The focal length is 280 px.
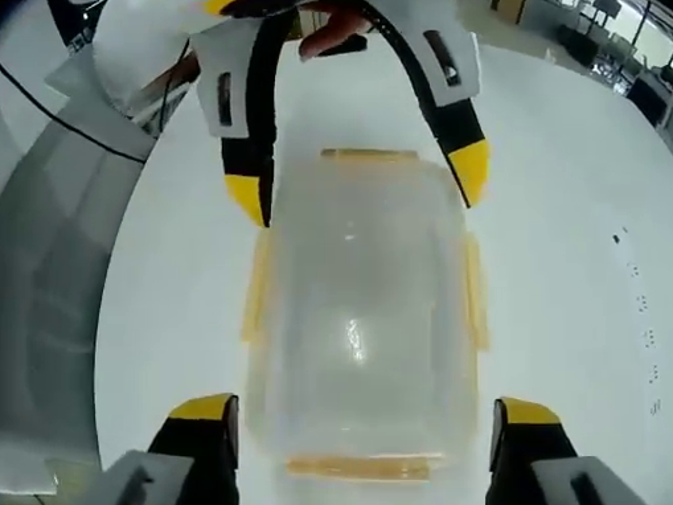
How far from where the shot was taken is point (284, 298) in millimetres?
206

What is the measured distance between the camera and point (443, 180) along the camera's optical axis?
24.2 cm

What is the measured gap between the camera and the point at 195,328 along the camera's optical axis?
203 millimetres

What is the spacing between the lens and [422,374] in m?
0.17

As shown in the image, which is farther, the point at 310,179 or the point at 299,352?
the point at 310,179

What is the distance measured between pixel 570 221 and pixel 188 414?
13.39 inches

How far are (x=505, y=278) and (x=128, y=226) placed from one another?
396 mm

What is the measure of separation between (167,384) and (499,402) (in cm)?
23.6

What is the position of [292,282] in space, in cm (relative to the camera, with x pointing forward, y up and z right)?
(21.1, -2.3, -3.4)

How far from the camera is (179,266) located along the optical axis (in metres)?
0.23

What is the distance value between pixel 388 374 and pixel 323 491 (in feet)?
0.33

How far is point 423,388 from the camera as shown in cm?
16.7

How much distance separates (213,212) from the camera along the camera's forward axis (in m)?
0.25

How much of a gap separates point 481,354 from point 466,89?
174 millimetres

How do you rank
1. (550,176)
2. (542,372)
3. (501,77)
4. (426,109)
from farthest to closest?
(501,77) → (550,176) → (542,372) → (426,109)

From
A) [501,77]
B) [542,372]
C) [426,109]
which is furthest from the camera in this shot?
[501,77]

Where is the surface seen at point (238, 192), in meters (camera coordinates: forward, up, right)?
(0.149, 0.034, -0.056)

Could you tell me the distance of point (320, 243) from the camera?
223mm

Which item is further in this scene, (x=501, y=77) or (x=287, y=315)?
(x=501, y=77)

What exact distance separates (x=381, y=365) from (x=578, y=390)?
0.18 m

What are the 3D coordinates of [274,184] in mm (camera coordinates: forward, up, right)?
(260, 66, -61)

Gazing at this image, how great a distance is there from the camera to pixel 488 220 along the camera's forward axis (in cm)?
22.2

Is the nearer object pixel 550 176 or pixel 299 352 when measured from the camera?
pixel 299 352
